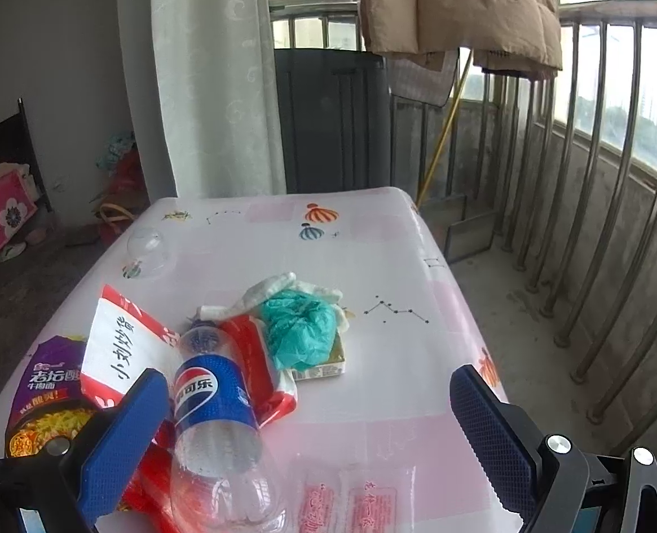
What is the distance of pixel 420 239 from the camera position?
0.525 meters

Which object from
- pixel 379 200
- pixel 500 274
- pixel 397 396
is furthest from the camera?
pixel 500 274

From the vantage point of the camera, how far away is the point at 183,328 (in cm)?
38.4

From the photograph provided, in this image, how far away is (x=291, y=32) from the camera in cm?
128.9

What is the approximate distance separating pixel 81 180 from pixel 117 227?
0.903 meters

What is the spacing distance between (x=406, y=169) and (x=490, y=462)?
166.0 cm

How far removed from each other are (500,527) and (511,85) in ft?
5.221

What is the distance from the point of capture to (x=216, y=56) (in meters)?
0.783

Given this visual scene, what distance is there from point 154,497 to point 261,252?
1.333ft

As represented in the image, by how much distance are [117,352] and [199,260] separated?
0.307m

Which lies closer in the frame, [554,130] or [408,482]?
[408,482]

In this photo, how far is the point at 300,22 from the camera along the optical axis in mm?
1278

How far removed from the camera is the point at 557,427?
659mm

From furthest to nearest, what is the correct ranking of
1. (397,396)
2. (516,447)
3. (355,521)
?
1. (397,396)
2. (355,521)
3. (516,447)

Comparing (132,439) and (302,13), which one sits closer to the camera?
(132,439)

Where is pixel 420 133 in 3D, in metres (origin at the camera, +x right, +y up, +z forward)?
(0.438, 0.630, 1.523)

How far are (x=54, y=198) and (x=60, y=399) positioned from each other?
236.1 cm

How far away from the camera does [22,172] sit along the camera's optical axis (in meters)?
1.551

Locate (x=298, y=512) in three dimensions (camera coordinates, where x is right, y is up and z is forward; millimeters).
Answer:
(-19, -174, 201)

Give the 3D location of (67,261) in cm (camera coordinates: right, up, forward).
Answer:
(-144.1, 4.2, 153.2)

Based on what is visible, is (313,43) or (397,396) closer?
(397,396)

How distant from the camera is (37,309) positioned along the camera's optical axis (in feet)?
3.903

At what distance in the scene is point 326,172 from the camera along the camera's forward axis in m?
1.083
